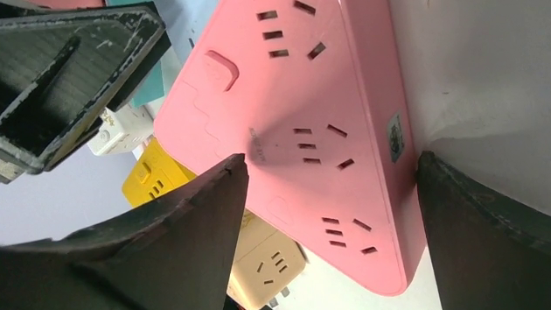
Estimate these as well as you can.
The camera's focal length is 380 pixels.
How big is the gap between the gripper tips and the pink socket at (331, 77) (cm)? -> Distance is 4.4 centimeters.
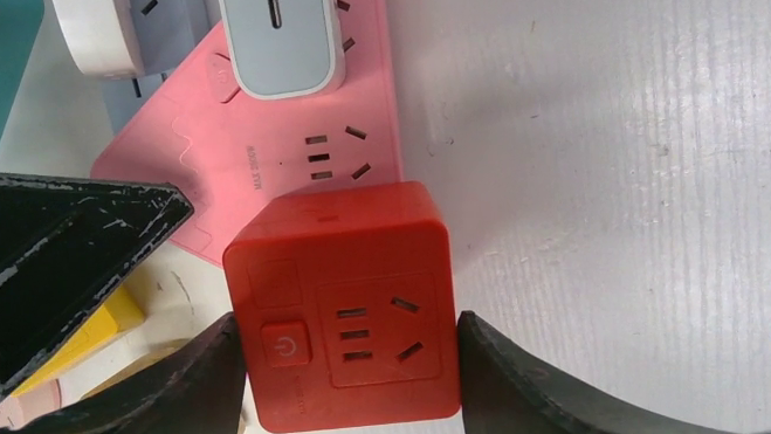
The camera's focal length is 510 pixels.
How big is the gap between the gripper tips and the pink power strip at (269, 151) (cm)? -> Distance is 7.5 centimeters.
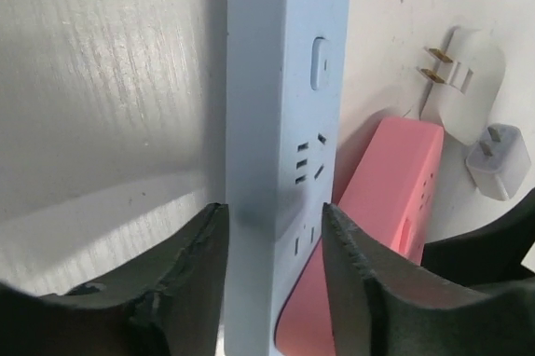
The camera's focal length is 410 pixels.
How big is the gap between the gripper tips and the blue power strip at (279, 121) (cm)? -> Distance is 3.6 centimeters.
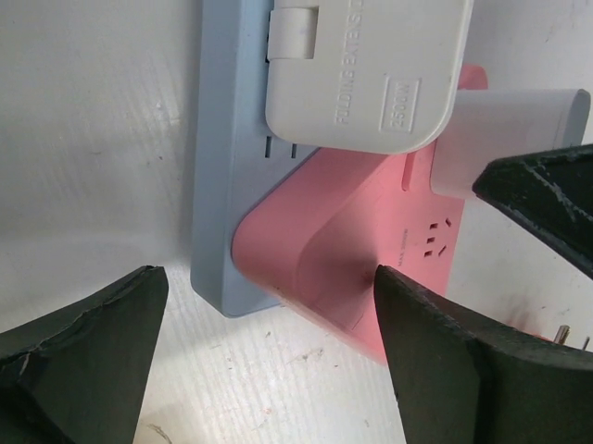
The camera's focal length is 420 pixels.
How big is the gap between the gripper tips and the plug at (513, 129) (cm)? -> Distance is 10.2 centimeters.
